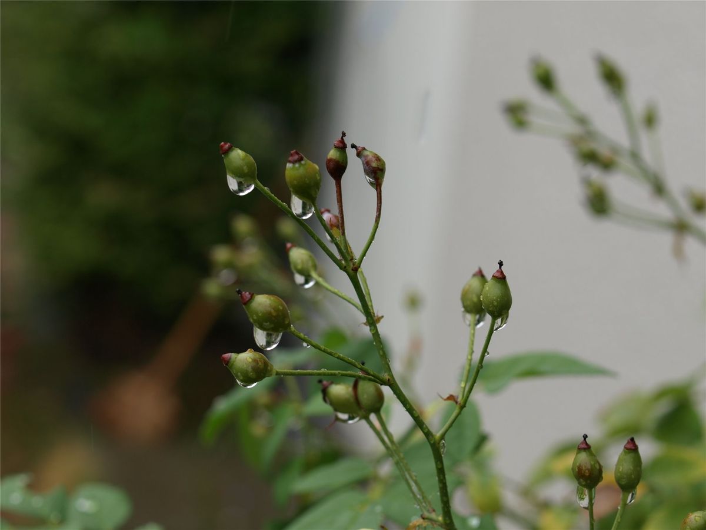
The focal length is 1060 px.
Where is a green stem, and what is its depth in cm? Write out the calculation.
Pixel: (473, 379)
Edge pixels: (439, 441), (493, 318)
Apparent size = sqrt((493 - 439)**2 + (441 - 318)**2) = 134 px
True size ~ 2.1 cm
Distance from the camera = focal length * true size / apparent size = 1060 * 2.1 / 134 = 16.6 cm
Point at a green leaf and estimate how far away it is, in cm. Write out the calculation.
Pixel: (533, 368)
Edge pixels: (480, 372), (612, 372)
Apparent size = 612 - 480 = 132 px
True size ~ 2.9 cm
Distance from the camera = focal length * true size / apparent size = 1060 * 2.9 / 132 = 23.3 cm
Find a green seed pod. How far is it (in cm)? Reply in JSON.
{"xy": [303, 177], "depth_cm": 16.7}
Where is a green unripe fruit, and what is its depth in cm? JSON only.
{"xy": [497, 294], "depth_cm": 16.6}
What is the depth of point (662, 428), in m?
0.315
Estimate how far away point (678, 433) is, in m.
0.310
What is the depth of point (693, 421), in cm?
30.5
